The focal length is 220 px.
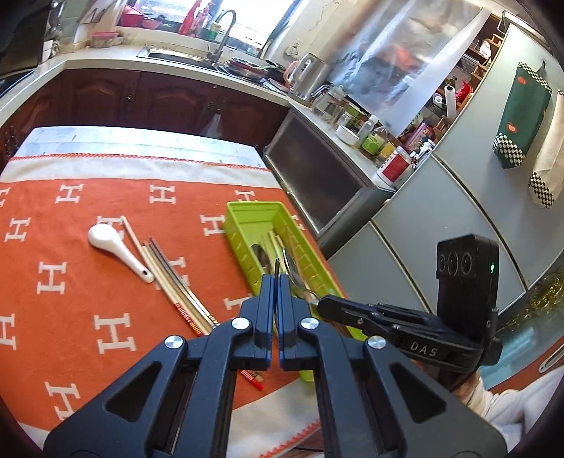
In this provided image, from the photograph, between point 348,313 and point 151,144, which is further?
point 151,144

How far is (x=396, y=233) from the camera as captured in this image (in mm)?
662

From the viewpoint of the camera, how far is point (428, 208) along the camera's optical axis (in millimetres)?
566

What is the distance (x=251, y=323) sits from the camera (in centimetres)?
7.8

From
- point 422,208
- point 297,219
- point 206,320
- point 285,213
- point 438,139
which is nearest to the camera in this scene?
point 206,320

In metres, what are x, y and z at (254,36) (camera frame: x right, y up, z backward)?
(-0.155, 1.292, -1.094)

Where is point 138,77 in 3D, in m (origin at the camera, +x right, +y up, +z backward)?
(-0.524, 0.548, -0.560)

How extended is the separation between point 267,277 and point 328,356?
0.206ft

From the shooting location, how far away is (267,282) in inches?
4.40

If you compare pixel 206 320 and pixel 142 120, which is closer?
pixel 206 320

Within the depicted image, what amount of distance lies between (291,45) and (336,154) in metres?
1.05

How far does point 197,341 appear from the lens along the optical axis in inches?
2.77

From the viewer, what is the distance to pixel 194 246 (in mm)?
305

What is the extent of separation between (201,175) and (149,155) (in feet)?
0.41

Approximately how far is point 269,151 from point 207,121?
1.251ft

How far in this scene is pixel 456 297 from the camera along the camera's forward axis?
134 mm

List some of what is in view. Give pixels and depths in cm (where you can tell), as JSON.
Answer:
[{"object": "sink counter", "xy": [183, 60]}, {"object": "orange cloth", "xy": [88, 310]}, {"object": "tray", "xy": [243, 226]}, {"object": "white ceramic spoon", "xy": [116, 243], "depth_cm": 22.2}]

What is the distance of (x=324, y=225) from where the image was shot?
2.884 ft
